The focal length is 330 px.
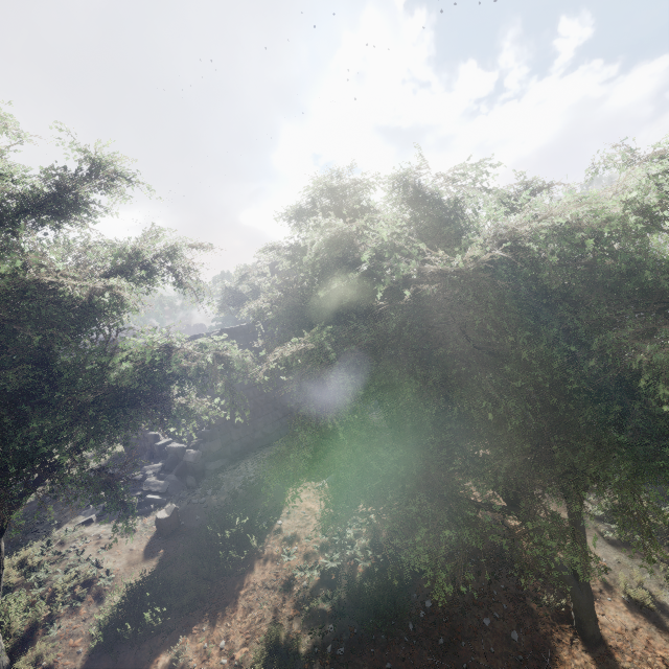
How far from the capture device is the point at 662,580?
646 centimetres

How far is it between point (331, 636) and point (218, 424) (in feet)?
24.3

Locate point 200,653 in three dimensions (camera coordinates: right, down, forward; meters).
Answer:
(-2.38, 5.65, 5.92)

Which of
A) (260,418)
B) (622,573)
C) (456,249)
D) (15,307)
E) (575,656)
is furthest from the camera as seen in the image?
(260,418)

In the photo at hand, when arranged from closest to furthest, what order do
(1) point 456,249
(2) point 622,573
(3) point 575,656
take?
1. (1) point 456,249
2. (3) point 575,656
3. (2) point 622,573

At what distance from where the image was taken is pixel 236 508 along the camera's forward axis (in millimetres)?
8898

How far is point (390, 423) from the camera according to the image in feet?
21.1

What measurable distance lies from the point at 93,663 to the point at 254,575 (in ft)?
9.46

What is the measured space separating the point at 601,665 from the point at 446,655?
7.58 feet

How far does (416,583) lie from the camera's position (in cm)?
650

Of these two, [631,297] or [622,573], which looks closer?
[631,297]

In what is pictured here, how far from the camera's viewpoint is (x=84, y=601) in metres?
6.90

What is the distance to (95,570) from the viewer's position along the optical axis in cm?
746

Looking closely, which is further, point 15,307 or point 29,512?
point 29,512

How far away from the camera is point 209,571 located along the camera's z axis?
7.32 m

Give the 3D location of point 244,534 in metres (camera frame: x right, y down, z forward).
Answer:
(-2.26, 5.01, 8.37)

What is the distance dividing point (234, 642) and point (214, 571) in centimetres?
150

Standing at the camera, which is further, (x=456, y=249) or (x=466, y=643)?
(x=466, y=643)

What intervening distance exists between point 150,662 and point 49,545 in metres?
4.44

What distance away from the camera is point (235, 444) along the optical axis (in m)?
12.2

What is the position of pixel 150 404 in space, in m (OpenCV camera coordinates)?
(-3.04, 1.14, 5.51)

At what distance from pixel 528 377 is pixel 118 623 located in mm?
8438

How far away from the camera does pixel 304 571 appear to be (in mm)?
6855
